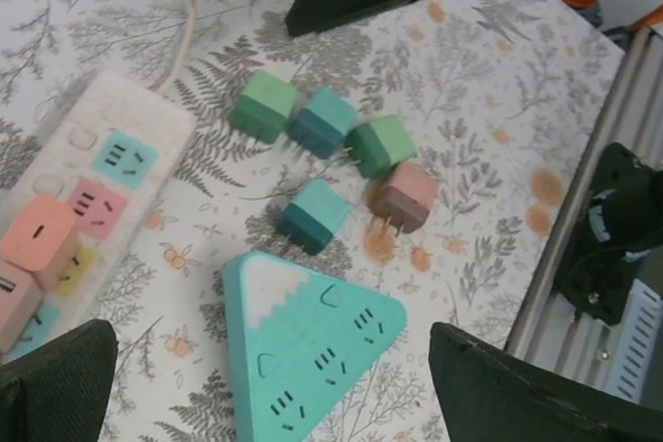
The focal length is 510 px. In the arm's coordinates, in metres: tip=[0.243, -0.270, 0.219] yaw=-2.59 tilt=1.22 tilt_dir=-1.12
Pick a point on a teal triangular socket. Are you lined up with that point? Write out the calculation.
Teal triangular socket: pixel (304, 344)
Going straight down, the gripper lands at: (188, 395)
Error right in the image ~ 0.070 m
Error up in the image ~ 0.031 m
Image right, in the arm's axes = (cos(yaw), sin(yaw)) = (cos(-2.59), sin(-2.59)) = (-0.852, -0.524)
Image up, in the arm's axes = (-sin(yaw), cos(yaw)) = (0.524, -0.852)
Move = error right * image right + error up * image up = 0.070 * (-0.852, -0.524) + 0.031 * (0.524, -0.852) = (-0.043, -0.063) m
Target = tip + move = (0.243, -0.270) + (-0.043, -0.063) = (0.200, -0.333) m
Length of the move = sqrt((-0.043)**2 + (-0.063)**2) = 0.076 m
Lined up (within 0.02 m)? 0.076 >= 0.02, so no
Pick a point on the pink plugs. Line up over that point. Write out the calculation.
Pink plugs: pixel (37, 232)
Going straight down, the gripper lands at: (188, 395)
Error right in the image ~ -0.095 m
Error up in the image ~ 0.076 m
Image right, in the arm's axes = (cos(yaw), sin(yaw)) = (cos(-2.59), sin(-2.59)) = (-0.852, -0.524)
Image up, in the arm's axes = (-sin(yaw), cos(yaw)) = (0.524, -0.852)
Move = error right * image right + error up * image up = -0.095 * (-0.852, -0.524) + 0.076 * (0.524, -0.852) = (0.121, -0.015) m
Target = tip + move = (0.243, -0.270) + (0.121, -0.015) = (0.364, -0.285) m
Length of the move = sqrt(0.121**2 + (-0.015)**2) = 0.122 m
Already lined up (within 0.02 m)? 0.122 >= 0.02, so no
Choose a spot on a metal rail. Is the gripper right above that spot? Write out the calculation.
Metal rail: pixel (547, 256)
Going straight down, the gripper lands at: (188, 395)
Error right in the image ~ 0.325 m
Error up in the image ~ 0.136 m
Image right, in the arm's axes = (cos(yaw), sin(yaw)) = (cos(-2.59), sin(-2.59)) = (-0.852, -0.524)
Image up, in the arm's axes = (-sin(yaw), cos(yaw)) = (0.524, -0.852)
Move = error right * image right + error up * image up = 0.325 * (-0.852, -0.524) + 0.136 * (0.524, -0.852) = (-0.206, -0.286) m
Target = tip + move = (0.243, -0.270) + (-0.206, -0.286) = (0.037, -0.556) m
Length of the move = sqrt((-0.206)**2 + (-0.286)**2) = 0.352 m
Lined up (within 0.02 m)? 0.352 >= 0.02, so no
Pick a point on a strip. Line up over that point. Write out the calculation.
Strip: pixel (133, 116)
Going straight down, the gripper lands at: (188, 395)
Error right in the image ~ -0.053 m
Error up in the image ~ 0.185 m
Image right, in the arm's axes = (cos(yaw), sin(yaw)) = (cos(-2.59), sin(-2.59)) = (-0.852, -0.524)
Image up, in the arm's axes = (-sin(yaw), cos(yaw)) = (0.524, -0.852)
Move = error right * image right + error up * image up = -0.053 * (-0.852, -0.524) + 0.185 * (0.524, -0.852) = (0.142, -0.130) m
Target = tip + move = (0.243, -0.270) + (0.142, -0.130) = (0.385, -0.400) m
Length of the move = sqrt(0.142**2 + (-0.130)**2) = 0.193 m
Already lined up (within 0.02 m)? 0.193 >= 0.02, so no
